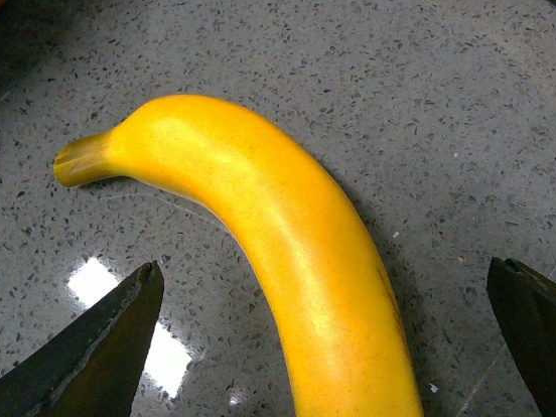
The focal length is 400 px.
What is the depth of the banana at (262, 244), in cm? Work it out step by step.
True size ~ 12.4 cm
Opposite edges: (131, 115), (418, 396)
Size in the image = sqrt((418 - 131)**2 + (396 - 115)**2) = 402 px
Distance from the camera = focal length * true size / size in the image = 400 * 12.4 / 402 = 12.3 cm
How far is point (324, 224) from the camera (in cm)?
11.3
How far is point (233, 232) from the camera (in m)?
0.12
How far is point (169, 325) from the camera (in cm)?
14.2
